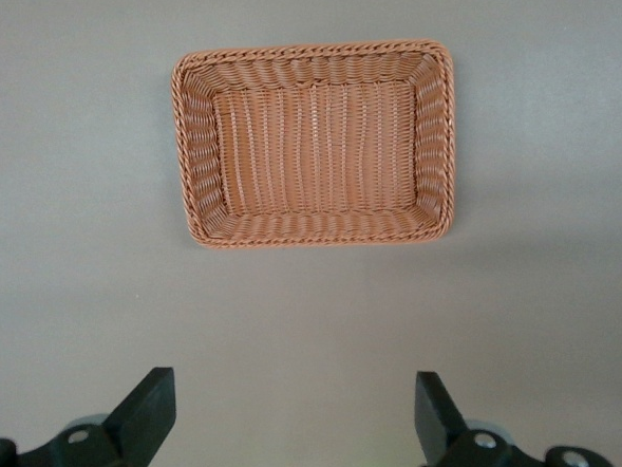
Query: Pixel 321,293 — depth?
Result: Around 608mm.
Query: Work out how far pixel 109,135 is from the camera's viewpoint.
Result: Around 584mm.
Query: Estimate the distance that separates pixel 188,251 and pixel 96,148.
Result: Around 194mm.
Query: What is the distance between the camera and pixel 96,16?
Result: Around 555mm.
